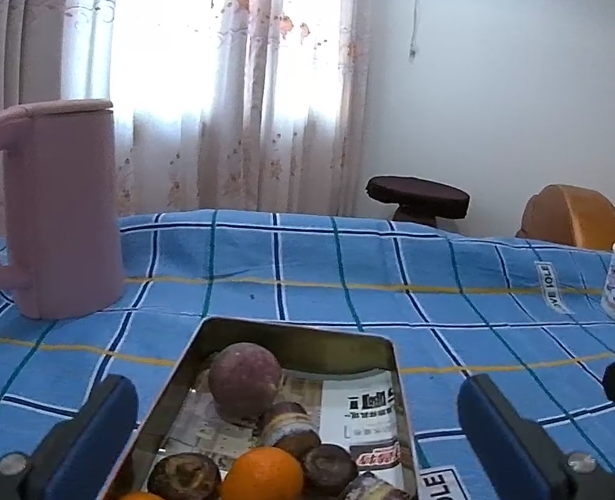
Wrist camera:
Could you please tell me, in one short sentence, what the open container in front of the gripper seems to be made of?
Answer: It seems to be made of metal.
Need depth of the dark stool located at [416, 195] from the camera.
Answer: 2112 mm
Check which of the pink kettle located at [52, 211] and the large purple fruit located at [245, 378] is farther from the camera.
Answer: The pink kettle
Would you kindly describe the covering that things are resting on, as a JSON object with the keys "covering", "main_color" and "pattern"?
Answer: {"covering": "cloth", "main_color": "blue", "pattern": "checked"}
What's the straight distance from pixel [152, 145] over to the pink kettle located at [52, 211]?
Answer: 974 mm
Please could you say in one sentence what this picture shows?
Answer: Seen between two dark gripper fingers, an open tray lined with printed paper holds a purple fruit, an orange fruit and some dark brown round items on a blue checked cloth, with a pink handled vessel to the left and a curtained window behind.
